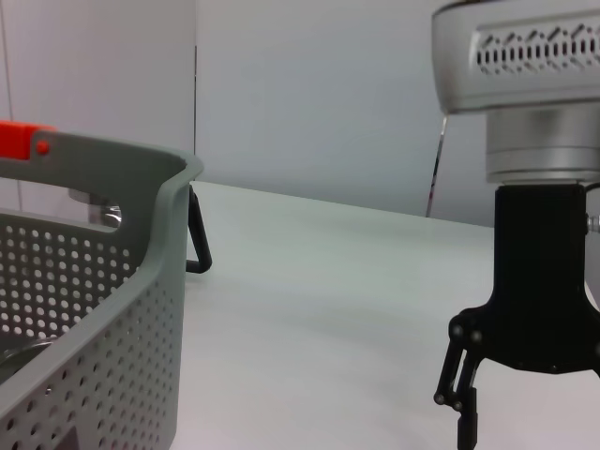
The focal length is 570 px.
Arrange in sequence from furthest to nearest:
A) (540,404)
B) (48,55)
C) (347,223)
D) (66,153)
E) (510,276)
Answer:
(347,223), (48,55), (540,404), (66,153), (510,276)

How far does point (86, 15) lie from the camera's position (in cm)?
62.9

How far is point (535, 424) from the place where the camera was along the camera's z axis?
0.432 metres

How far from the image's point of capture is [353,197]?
0.914m

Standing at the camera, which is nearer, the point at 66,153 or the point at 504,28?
the point at 504,28

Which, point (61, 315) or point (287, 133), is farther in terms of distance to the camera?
point (287, 133)

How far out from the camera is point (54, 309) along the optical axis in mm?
412

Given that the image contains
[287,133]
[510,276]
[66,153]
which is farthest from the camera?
[287,133]

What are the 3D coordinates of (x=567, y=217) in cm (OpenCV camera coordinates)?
(13.7, -0.5, 28.9)

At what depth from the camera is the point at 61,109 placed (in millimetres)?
613

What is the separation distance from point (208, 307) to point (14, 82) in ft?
0.919

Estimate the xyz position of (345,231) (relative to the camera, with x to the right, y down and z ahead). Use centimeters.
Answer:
(6.9, 0.3, 76.0)

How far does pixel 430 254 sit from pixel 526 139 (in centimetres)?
43.1

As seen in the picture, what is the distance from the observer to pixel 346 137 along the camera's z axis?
0.883 m

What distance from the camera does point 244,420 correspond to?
0.410 metres

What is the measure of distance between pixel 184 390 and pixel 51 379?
0.756ft

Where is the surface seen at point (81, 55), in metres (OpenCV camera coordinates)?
(-0.233, -0.190, 0.631)

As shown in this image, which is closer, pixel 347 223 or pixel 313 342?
pixel 313 342

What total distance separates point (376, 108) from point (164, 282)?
0.623 metres

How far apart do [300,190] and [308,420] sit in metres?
0.547

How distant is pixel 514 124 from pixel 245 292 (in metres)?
0.350

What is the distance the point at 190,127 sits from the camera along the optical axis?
2.989 ft

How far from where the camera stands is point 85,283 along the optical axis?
1.311ft
